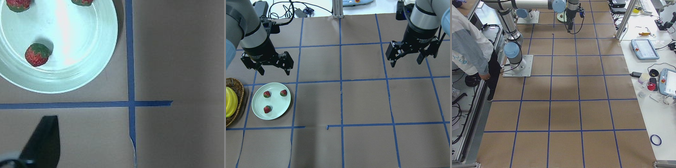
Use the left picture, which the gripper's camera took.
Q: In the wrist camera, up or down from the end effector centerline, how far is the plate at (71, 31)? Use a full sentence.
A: In the gripper frame, the vertical correction needed to align with the plate at (71, 31) is 10mm up.
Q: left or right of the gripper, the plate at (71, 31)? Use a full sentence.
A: The plate at (71, 31) lies to the gripper's left.
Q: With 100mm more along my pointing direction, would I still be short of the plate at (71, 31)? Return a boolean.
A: True
